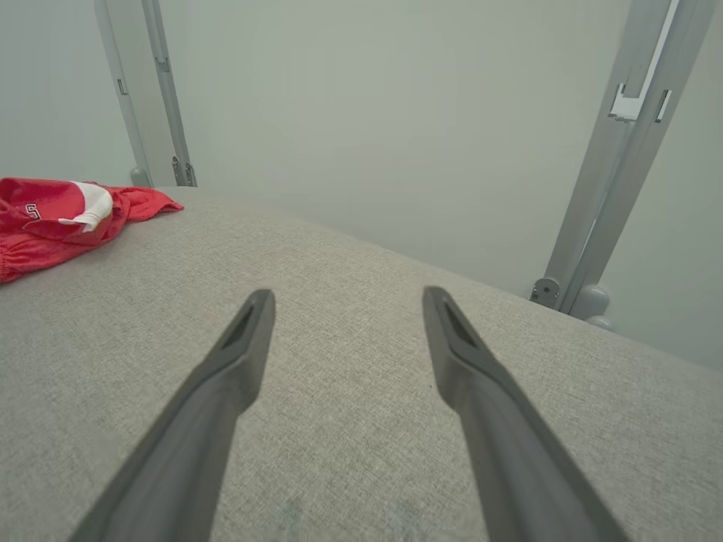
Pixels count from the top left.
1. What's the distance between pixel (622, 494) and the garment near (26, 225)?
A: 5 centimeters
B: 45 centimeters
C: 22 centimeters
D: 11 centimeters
B
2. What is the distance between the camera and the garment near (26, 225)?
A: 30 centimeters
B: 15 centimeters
A
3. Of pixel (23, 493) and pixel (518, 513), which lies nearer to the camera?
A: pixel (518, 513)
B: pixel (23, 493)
A
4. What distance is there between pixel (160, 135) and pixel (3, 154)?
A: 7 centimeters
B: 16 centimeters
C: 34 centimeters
C
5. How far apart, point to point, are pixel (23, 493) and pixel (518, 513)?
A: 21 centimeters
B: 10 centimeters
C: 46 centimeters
A
